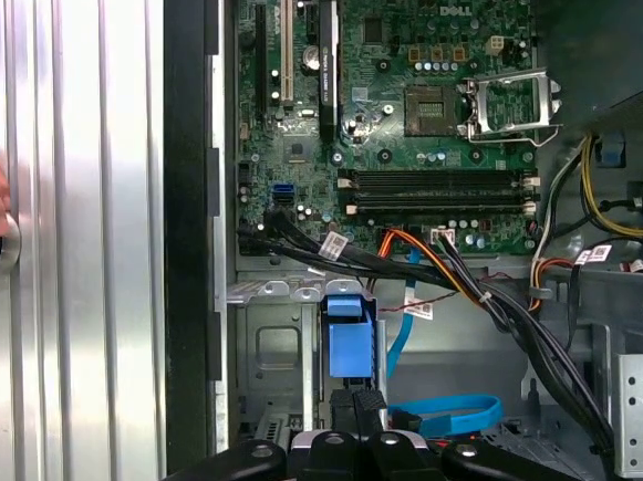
1. How far does the camera sit from the green motherboard @ x=395, y=82? No need to be exact.
~36 cm
2. Need depth of the disk @ x=345, y=342 from the camera. No need to be exact.
~22 cm
3. Could you figure out which of the point at x=478, y=95 and the point at x=321, y=401 is farther away?
The point at x=478, y=95
4. Give the 3D distance separating the point at x=76, y=160 and the point at x=321, y=401. No need to be exact.
~30 cm
5. Let me know whether the point at x=583, y=238 is farther from the camera than 18 cm. Write 1 for yes and 0 for no.
1
6. In this picture, how far from the camera is the point at x=594, y=164? No need to be exact.
~37 cm
